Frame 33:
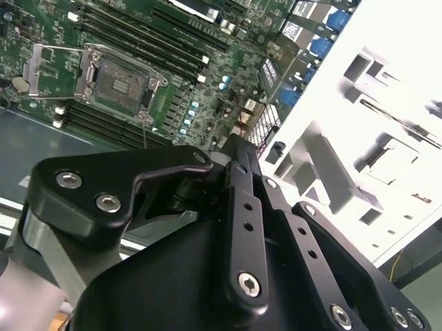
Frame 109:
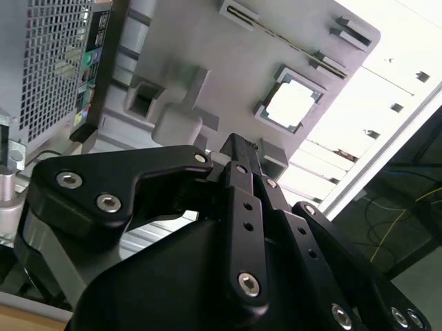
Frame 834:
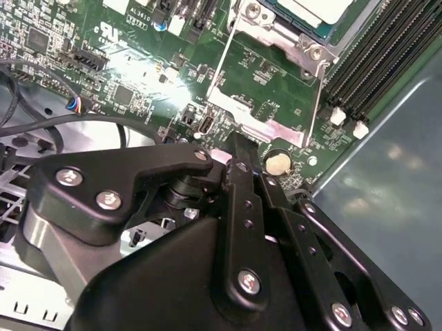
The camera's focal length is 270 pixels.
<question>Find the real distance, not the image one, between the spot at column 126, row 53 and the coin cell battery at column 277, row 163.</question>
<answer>~13.2 cm.</answer>
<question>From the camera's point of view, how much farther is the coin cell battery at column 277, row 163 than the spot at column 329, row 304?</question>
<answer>~14.3 cm.</answer>
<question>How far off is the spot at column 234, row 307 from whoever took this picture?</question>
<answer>~6.0 cm.</answer>
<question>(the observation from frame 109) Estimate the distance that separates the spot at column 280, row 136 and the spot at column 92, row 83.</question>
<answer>~22.7 cm.</answer>
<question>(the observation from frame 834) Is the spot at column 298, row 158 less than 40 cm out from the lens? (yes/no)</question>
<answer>Yes.</answer>
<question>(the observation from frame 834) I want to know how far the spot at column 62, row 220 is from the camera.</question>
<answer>~6.9 cm.</answer>
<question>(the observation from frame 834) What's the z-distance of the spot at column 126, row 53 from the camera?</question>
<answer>~17.5 cm.</answer>
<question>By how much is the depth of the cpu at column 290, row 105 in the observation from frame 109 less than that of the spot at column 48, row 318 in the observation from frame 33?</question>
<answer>8.5 cm.</answer>
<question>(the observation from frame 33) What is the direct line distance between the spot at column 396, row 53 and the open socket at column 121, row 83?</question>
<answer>~33.0 cm.</answer>
